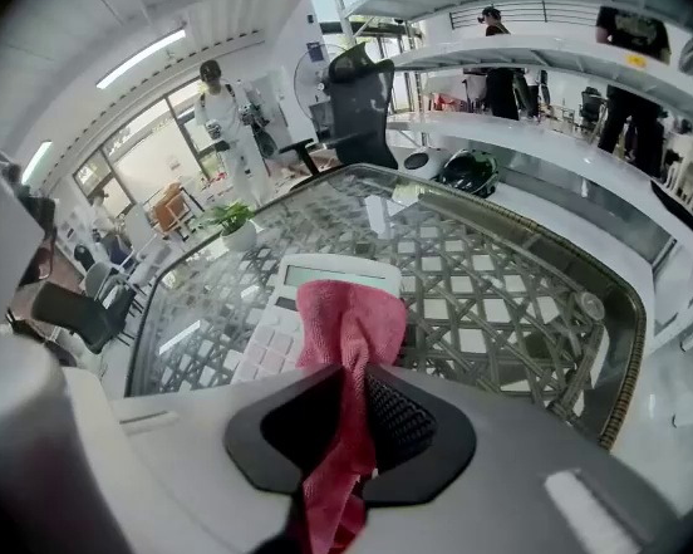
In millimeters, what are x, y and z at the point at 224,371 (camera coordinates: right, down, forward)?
(-141, 108, 185)

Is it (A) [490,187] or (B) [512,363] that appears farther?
(A) [490,187]

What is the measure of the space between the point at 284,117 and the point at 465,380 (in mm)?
4474

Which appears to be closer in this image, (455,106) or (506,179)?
(506,179)

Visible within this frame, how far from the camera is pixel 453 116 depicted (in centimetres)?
91.0

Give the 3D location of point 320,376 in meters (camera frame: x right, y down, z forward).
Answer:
(-0.013, 0.051, 0.091)

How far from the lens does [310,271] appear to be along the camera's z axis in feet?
0.57

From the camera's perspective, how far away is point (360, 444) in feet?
0.30

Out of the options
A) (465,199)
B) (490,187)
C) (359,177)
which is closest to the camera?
(465,199)

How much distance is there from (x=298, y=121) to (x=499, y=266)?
445.5 cm

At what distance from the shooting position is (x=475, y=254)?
19.6 centimetres

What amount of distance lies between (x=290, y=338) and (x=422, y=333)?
115 mm

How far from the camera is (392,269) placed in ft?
0.46

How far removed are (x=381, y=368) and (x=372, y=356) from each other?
1.5 cm

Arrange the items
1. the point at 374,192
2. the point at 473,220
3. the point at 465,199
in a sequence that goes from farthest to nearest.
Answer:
the point at 374,192, the point at 465,199, the point at 473,220

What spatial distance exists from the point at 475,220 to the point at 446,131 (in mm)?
896

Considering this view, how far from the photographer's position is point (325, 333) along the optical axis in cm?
11.8

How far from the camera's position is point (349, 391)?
101mm

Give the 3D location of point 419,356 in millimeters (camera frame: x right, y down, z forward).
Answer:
(62, 68, 147)

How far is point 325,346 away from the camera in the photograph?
116 millimetres

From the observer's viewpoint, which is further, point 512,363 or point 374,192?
point 374,192

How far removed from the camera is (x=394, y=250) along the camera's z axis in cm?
23.8

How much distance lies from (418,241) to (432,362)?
153 millimetres
